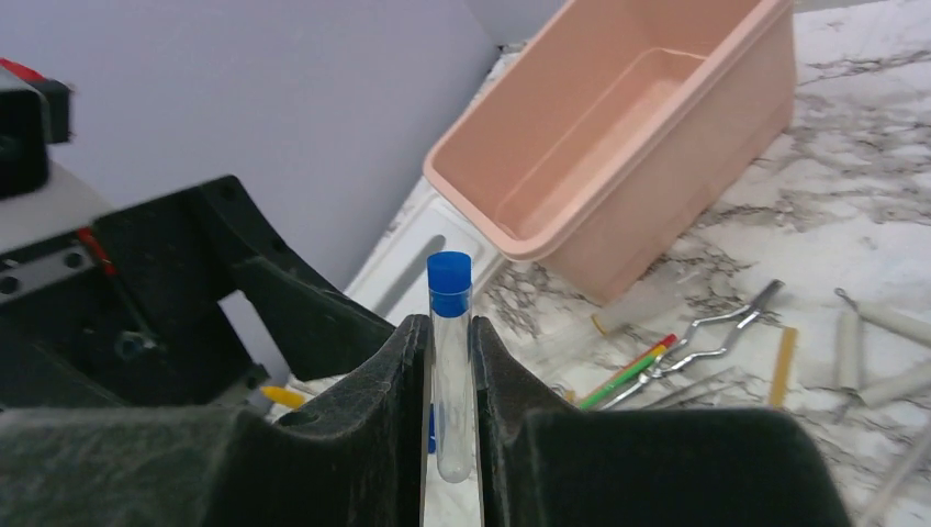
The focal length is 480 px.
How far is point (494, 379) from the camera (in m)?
0.092
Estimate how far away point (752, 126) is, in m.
0.384
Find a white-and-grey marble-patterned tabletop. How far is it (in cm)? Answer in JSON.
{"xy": [867, 187], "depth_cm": 35.5}
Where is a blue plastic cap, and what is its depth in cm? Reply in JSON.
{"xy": [449, 272], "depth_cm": 13.5}
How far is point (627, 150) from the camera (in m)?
0.322
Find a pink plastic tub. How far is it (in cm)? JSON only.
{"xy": [681, 165], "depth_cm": 36.1}
